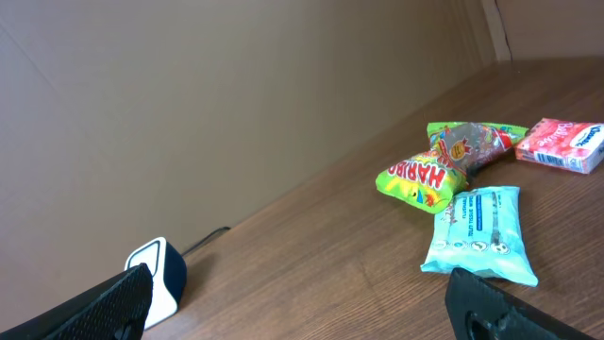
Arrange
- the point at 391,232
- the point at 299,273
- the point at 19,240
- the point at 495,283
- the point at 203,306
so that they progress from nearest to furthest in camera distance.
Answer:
the point at 495,283 < the point at 391,232 < the point at 299,273 < the point at 203,306 < the point at 19,240

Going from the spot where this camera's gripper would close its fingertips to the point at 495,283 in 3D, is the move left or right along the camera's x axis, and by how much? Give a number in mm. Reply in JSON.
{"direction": "right", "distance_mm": 171}

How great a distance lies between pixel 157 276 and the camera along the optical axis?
486 mm

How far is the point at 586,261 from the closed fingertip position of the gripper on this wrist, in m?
0.274

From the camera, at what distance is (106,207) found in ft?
1.916

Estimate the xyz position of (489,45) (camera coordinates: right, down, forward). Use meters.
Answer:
(0.410, -0.265, 0.654)

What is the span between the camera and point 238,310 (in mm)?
414

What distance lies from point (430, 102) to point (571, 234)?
0.444 metres

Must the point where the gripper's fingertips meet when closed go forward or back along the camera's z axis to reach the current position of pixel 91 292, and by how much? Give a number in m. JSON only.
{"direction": "back", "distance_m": 0.023}

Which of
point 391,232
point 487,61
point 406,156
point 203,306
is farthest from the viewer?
point 487,61

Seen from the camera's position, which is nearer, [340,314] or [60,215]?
[340,314]

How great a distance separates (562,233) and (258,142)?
0.476 metres

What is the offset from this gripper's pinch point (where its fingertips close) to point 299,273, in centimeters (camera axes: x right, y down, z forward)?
(0.1, 10.6, 31.7)

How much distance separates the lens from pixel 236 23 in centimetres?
53.6

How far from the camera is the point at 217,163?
60.4 cm

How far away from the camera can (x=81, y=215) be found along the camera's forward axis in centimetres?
57.9

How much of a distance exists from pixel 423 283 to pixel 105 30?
59.1 centimetres

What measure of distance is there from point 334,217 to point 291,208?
0.127 meters

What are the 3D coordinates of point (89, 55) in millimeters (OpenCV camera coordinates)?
(-349, -189, 503)

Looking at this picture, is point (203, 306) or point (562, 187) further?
point (203, 306)

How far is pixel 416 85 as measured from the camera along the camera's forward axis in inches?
25.38

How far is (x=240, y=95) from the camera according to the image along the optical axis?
575 millimetres

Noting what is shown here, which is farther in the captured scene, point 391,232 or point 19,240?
point 19,240

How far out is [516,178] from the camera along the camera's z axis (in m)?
0.350

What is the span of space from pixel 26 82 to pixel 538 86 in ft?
2.738

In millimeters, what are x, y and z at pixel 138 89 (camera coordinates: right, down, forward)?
(-282, -140, 534)

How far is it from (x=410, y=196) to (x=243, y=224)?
36.2 centimetres
